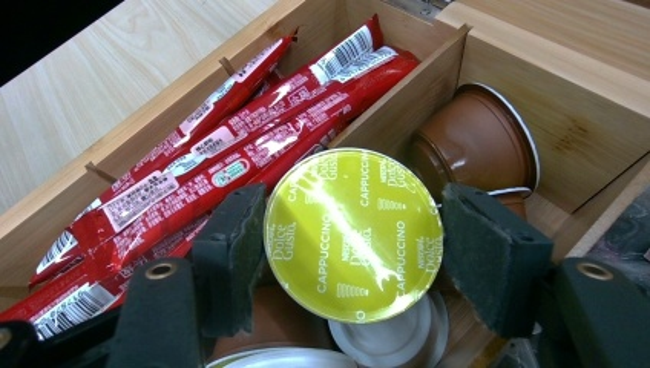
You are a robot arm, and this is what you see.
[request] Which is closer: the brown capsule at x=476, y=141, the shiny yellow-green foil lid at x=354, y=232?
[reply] I'd say the shiny yellow-green foil lid.
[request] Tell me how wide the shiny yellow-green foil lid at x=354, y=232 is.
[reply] My estimate is 4.6 cm.
